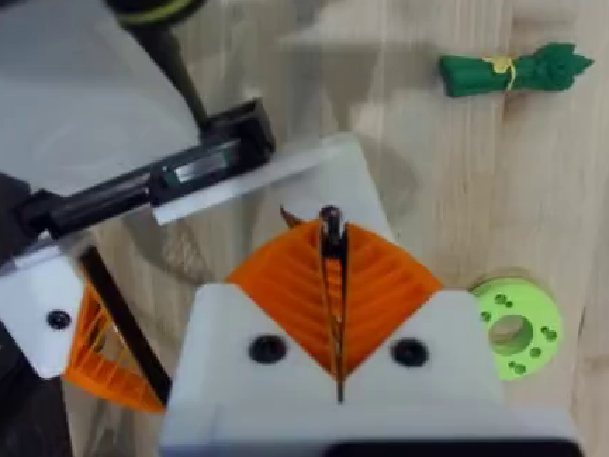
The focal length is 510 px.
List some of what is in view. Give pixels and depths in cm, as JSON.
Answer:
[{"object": "thin black screw", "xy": [331, 228], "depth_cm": 18.6}, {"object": "dark-green vegetable", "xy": [521, 68], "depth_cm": 35.6}]

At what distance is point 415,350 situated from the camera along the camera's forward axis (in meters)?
0.14

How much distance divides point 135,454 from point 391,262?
405 mm

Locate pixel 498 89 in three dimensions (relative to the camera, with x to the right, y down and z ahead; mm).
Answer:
(139, -100, 362)

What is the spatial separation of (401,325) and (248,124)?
95 millimetres

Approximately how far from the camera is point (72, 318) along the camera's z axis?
232 mm

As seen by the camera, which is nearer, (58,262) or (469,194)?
(58,262)

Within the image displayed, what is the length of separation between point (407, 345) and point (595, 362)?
398mm

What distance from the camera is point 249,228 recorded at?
40.8cm

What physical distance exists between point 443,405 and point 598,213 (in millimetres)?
362

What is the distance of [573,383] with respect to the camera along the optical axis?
459 millimetres

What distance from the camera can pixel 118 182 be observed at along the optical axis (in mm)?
195

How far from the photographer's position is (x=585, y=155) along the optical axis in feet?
1.29

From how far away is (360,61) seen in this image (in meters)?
0.37

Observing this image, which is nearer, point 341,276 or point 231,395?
point 231,395

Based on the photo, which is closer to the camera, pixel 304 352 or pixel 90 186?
pixel 304 352

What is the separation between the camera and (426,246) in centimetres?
41.5

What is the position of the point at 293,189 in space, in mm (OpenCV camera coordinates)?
(-5, -16, 214)
